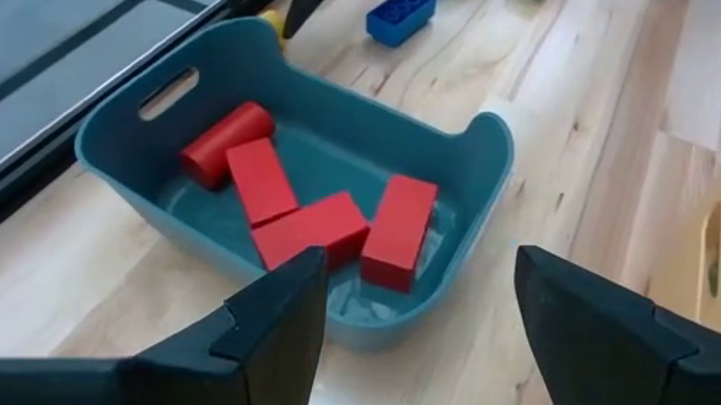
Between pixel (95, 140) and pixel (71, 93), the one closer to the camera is pixel (95, 140).
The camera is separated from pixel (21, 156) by 31.0 cm.
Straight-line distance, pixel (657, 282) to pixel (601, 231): 4.9 cm.
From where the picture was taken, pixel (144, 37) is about 173.7 cm away.
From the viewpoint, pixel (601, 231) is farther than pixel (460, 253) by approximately 10.2 cm.
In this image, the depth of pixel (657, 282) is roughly 26.6 cm.
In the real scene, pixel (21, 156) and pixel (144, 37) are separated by 164.4 cm, point to point.
